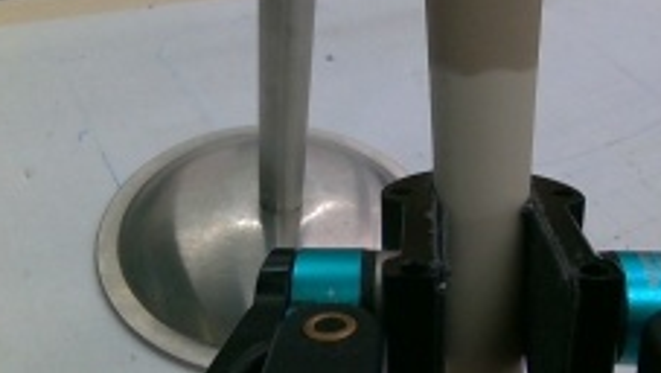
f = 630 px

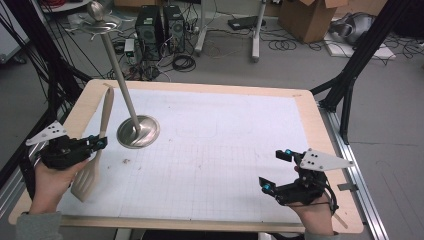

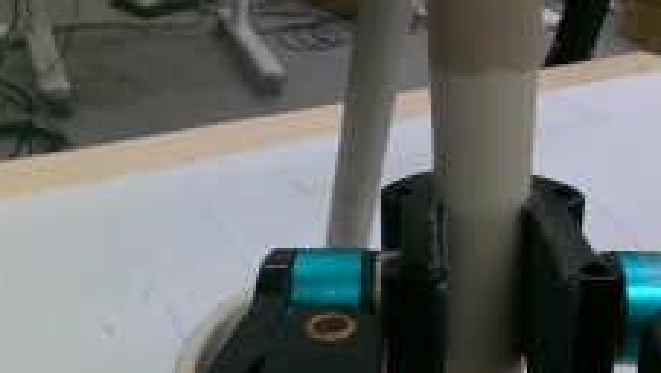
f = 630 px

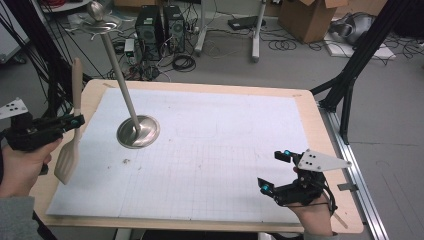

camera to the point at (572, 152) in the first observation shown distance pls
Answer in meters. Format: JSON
{"estimate_m": 0.350}

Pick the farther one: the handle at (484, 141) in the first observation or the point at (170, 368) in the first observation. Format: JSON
{"estimate": "point at (170, 368) in the first observation"}

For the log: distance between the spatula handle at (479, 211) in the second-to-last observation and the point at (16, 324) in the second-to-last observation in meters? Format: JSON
{"estimate_m": 0.318}

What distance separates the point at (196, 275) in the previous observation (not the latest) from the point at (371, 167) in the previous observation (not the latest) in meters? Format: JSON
{"estimate_m": 0.177}

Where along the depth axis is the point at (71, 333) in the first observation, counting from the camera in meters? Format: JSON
{"estimate_m": 0.240}

